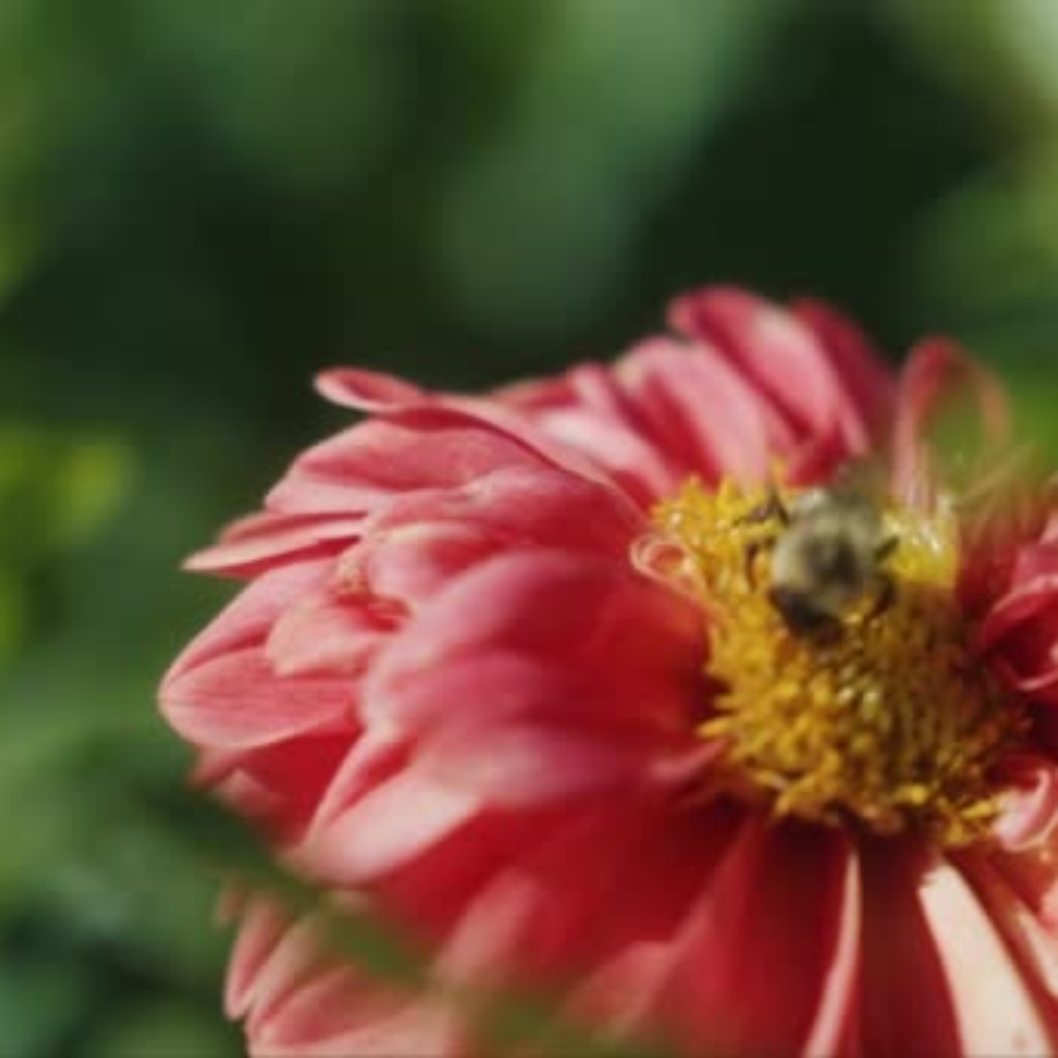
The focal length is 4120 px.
The picture puts the red petal seen at (555, 617) at a depth of 27.7 cm.
When point (505, 731) and the yellow disc florets seen at (839, 657) are compared by distance to the camera, the closer is point (505, 731).
The red petal seen at (555, 617) lies at a distance from the bee seen at (827, 558) of about 2.7 cm.
The range from the camera to point (657, 394) is 33.9 cm.
distance from point (945, 703) to the pink petal seen at (521, 694) is roughly 4.9 cm
From the viewpoint of this photo, the bee seen at (827, 558) is 29.6 cm away.
